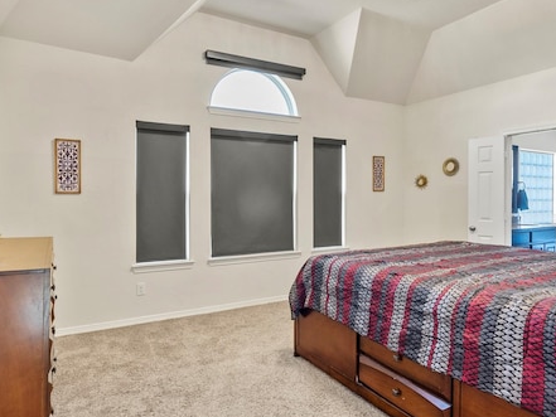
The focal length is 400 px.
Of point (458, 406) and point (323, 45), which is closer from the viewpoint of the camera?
point (458, 406)

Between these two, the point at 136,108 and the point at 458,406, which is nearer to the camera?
the point at 458,406

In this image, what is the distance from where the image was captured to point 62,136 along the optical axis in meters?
3.47

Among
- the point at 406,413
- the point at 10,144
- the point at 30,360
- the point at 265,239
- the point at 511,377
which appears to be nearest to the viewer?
the point at 30,360

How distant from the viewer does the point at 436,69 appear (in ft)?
16.4

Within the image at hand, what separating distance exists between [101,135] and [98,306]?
1594 mm

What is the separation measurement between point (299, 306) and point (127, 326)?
5.86 ft

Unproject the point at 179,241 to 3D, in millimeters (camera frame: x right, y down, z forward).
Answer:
(-1028, 338, 4130)

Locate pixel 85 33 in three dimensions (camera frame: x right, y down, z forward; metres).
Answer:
(-1.65, -1.50, 3.32)

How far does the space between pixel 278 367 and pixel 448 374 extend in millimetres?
1321

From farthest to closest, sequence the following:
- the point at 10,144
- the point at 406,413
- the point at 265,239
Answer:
the point at 265,239 > the point at 10,144 > the point at 406,413

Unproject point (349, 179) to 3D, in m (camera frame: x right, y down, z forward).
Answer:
(0.93, -0.38, 5.25)

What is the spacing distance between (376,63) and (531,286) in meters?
3.49

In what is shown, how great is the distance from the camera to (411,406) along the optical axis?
2.14 metres

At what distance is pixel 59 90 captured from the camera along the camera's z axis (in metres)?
3.45

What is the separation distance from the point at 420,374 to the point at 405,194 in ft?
13.1

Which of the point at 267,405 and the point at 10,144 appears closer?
the point at 267,405

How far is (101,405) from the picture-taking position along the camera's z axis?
7.69 feet

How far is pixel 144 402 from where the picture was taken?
2385 mm

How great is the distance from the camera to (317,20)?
4.34 m

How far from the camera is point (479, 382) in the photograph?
5.80ft

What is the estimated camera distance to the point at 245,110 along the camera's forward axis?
14.6 ft

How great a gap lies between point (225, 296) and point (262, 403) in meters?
2.03
